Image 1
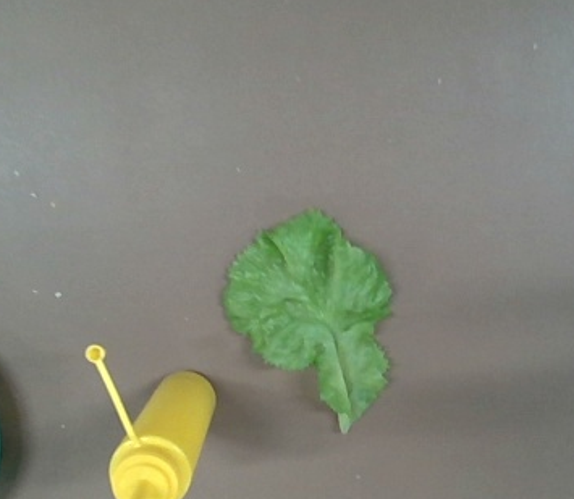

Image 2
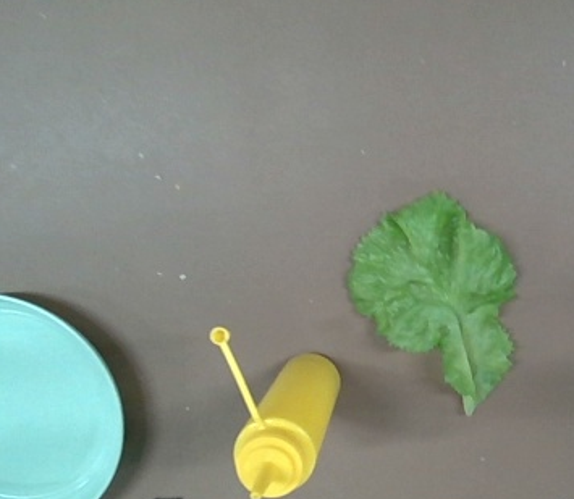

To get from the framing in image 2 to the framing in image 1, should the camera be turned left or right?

right

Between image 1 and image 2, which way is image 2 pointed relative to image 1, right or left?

left

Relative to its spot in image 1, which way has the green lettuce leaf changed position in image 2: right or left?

right

